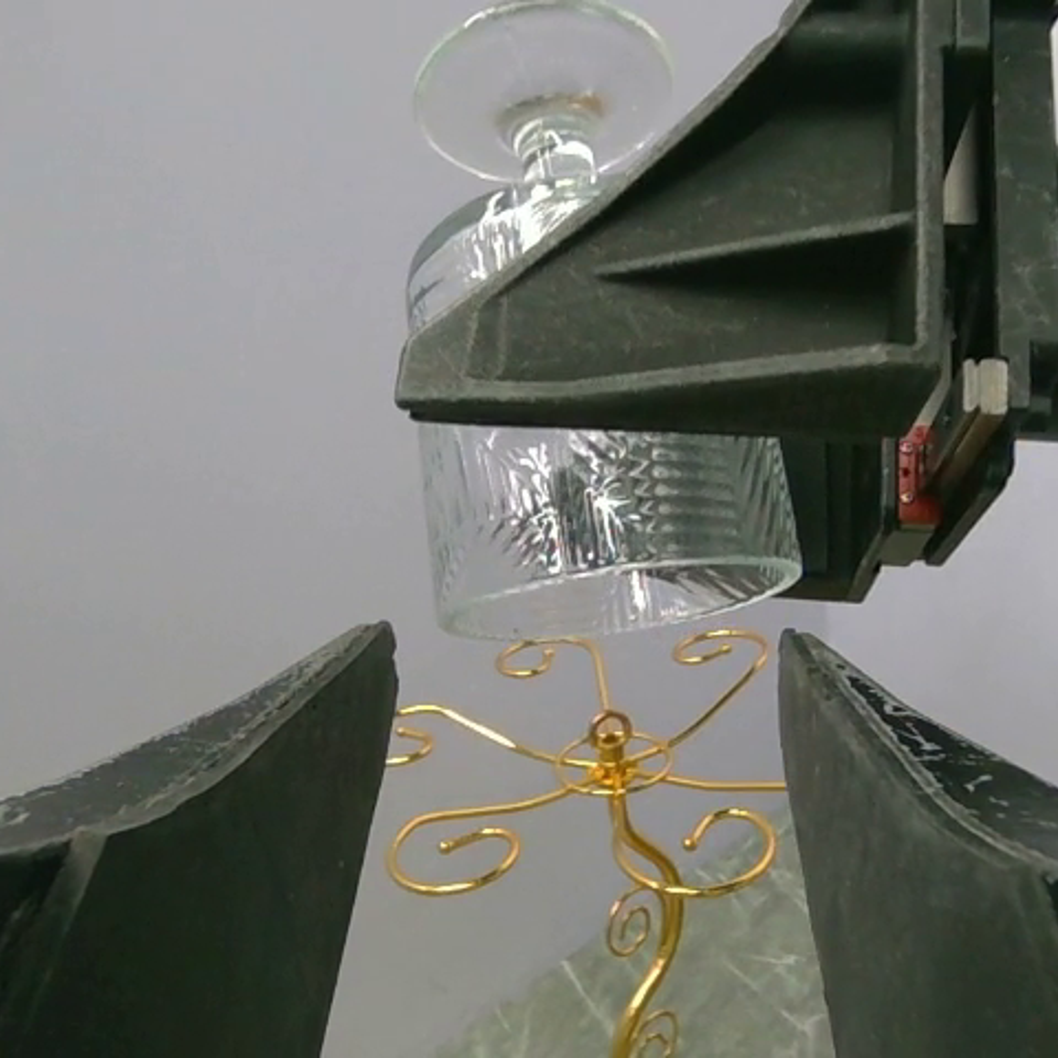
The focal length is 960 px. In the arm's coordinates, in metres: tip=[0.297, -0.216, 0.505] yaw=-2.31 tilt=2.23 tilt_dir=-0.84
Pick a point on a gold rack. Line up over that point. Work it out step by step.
Gold rack: pixel (616, 761)
Where the gripper would land: (584, 646)
Gap right in the picture ≈ -0.016 m (as if seen from straight overhead; perspective puts the point's pixel right of the landing spot)
Gap up in the picture ≈ 0.277 m (as if seen from straight overhead; perspective puts the point's pixel below the landing spot)
Picture right, in the arm's axes = (cos(yaw), sin(yaw)) = (cos(-2.31), sin(-2.31)) = (-0.674, -0.739)
Picture up, in the arm's axes = (-sin(yaw), cos(yaw)) = (0.739, -0.674)
Move = gap right × picture right + gap up × picture up = -0.016 × (-0.674, -0.739) + 0.277 × (0.739, -0.674) = (0.215, -0.175) m
Goal = tip + move = (0.297, -0.216) + (0.215, -0.175) = (0.512, -0.391) m
Length of the move = √(0.215² + (-0.175)²) = 0.277 m
Lined up to begin with (within 0.02 m)? 0.277 ≥ 0.02, so no
